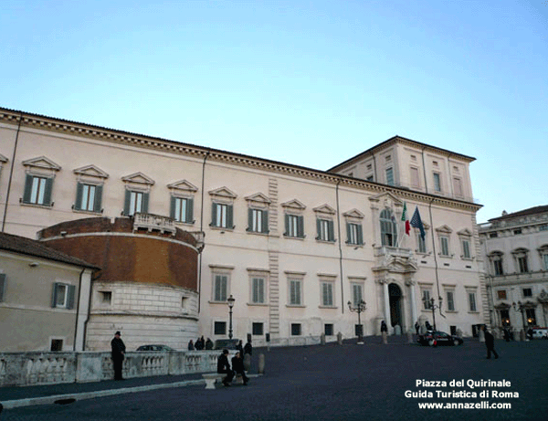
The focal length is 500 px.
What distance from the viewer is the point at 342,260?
4059cm

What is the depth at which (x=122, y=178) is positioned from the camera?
32844mm

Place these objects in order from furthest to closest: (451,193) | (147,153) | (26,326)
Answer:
(451,193) > (147,153) > (26,326)

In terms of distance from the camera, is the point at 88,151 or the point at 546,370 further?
the point at 88,151

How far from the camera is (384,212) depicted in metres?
44.4

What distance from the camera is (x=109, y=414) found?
10266 millimetres

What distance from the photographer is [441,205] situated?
4862 centimetres

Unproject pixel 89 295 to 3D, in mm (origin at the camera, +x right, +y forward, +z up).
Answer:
(-9260, 24938, -4253)

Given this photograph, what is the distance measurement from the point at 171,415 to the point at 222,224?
26.1 m

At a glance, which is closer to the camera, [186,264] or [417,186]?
[186,264]

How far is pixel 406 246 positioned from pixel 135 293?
27.1 metres

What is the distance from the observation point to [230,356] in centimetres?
2048

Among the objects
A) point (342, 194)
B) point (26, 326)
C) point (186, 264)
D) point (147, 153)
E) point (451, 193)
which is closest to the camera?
point (26, 326)

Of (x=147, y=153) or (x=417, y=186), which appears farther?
(x=417, y=186)

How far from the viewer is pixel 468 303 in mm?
47594

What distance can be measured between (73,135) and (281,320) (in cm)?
1899

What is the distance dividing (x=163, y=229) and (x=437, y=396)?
1814 centimetres

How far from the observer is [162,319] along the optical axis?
84.7 feet

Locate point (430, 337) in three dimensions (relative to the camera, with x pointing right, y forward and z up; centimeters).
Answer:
(1067, 3394, -865)

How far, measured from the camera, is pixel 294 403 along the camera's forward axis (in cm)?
1115

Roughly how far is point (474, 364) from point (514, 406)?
11189 millimetres

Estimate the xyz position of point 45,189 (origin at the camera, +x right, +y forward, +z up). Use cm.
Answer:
(-1394, 3034, 128)

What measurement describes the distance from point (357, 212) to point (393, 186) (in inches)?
197
